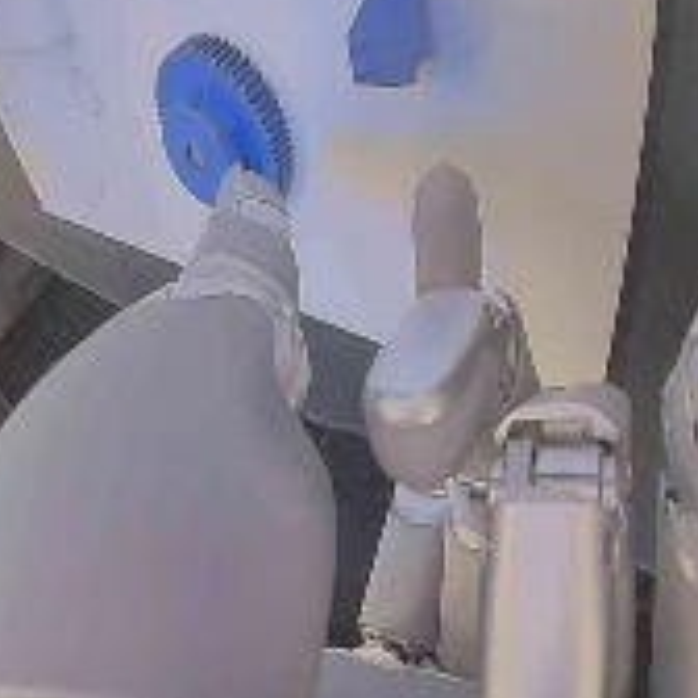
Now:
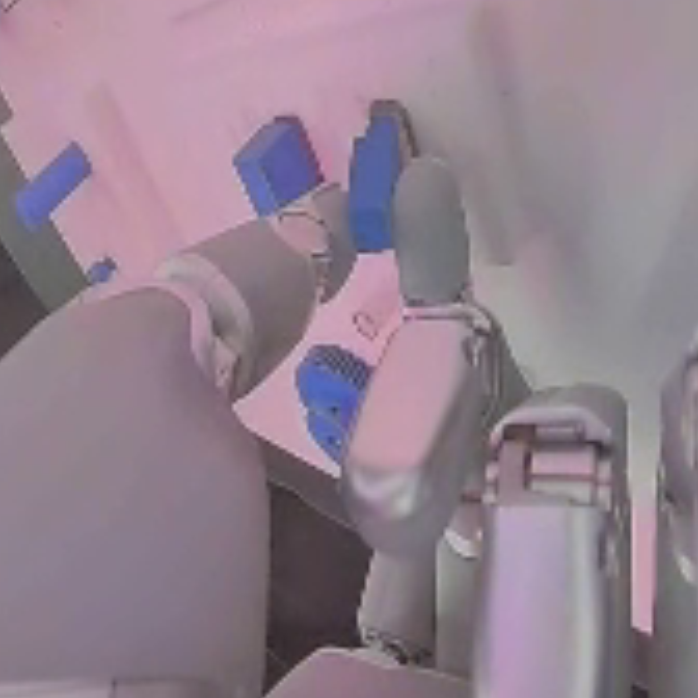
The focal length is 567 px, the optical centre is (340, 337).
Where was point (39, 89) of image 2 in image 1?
out of view
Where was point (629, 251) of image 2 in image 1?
out of view
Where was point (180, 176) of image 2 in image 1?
out of view
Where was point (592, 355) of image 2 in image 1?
out of view
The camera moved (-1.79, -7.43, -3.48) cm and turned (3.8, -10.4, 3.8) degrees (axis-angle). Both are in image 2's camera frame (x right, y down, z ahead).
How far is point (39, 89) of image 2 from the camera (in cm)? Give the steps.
In image 1: out of view, so can't triangulate
Depth ~ 26.6 cm
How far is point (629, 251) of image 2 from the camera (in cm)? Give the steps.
In image 1: out of view, so can't triangulate
Depth ~ 11.4 cm
